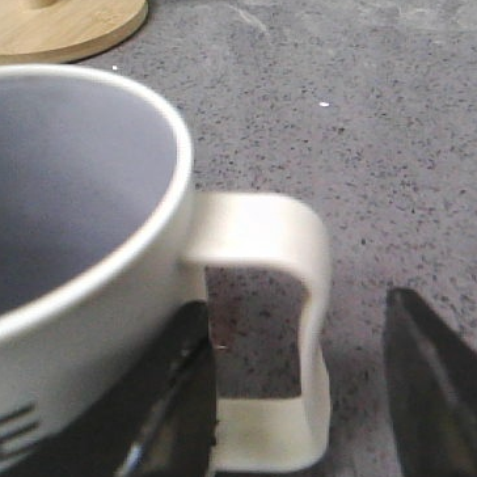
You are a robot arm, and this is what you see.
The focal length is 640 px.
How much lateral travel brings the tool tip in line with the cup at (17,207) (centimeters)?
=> Left 6.8 cm
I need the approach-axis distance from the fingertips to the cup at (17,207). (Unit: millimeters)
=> 44 mm
